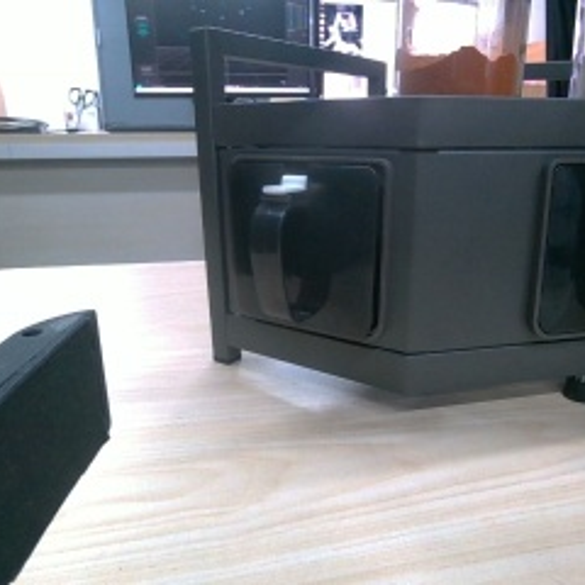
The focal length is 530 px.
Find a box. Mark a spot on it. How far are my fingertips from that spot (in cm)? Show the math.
Where the fingertips would meet: pixel (352, 328), depth ≈ 11.4 cm
Box: pixel (471, 230), depth ≈ 22.1 cm
Ahead = object depth - fingertip depth = 22.1 - 11.4 = 10.7 cm
Right of the fingertips ≈ 5.9 cm
Down from the fingertips ≈ -3.4 cm
Total distance = √(ahead² + right² + down²) = √(10.7² + 5.9² + (-3.4)²) = 12.7 cm
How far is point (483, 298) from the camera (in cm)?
23.3
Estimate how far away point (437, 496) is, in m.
0.188
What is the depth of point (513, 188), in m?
0.225
